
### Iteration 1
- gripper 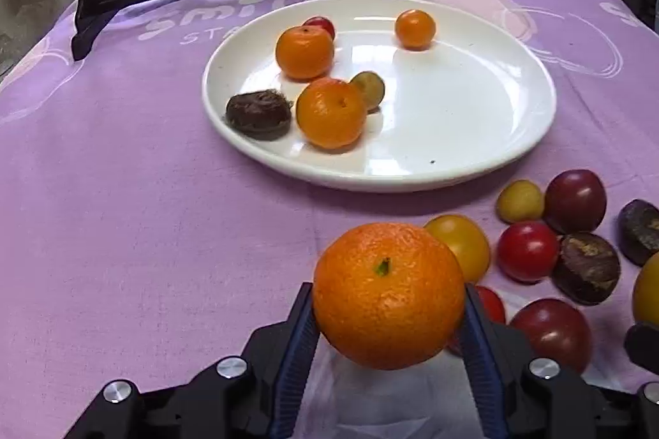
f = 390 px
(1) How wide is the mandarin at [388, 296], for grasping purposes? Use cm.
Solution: Approximately 4.3 centimeters.

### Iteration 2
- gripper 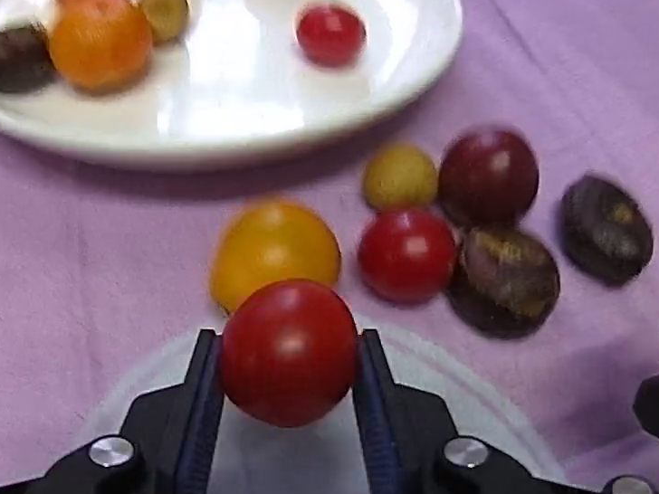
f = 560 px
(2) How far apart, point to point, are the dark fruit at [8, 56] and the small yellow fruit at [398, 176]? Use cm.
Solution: Approximately 16.0 centimeters.
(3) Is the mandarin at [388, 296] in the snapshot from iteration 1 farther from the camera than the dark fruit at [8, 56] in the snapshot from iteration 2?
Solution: Nope.
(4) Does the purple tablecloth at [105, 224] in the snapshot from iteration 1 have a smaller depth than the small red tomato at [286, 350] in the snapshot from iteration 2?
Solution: Nope.
